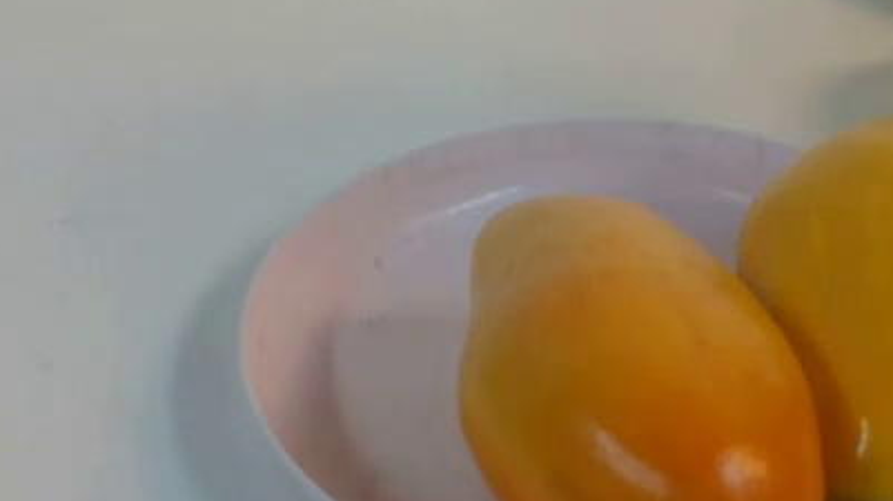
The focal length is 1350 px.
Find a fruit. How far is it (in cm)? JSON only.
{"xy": [640, 415], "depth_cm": 23.1}
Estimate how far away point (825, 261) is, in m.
0.276
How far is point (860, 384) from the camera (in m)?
0.259
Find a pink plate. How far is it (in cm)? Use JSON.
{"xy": [357, 303], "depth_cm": 34.5}
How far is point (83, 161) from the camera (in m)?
0.405
